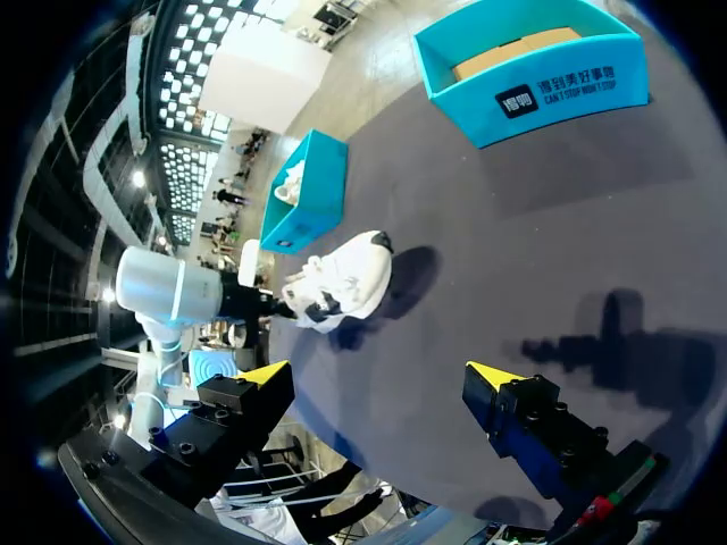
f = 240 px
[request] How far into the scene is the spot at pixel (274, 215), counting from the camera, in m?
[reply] 0.871 m
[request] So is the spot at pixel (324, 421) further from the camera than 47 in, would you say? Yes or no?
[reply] no
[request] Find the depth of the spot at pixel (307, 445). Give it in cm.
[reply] 221.3 cm
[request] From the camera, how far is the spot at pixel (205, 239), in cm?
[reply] 617.9 cm
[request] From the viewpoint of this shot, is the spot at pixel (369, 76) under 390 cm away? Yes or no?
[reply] yes
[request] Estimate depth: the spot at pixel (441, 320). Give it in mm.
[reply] 371 mm
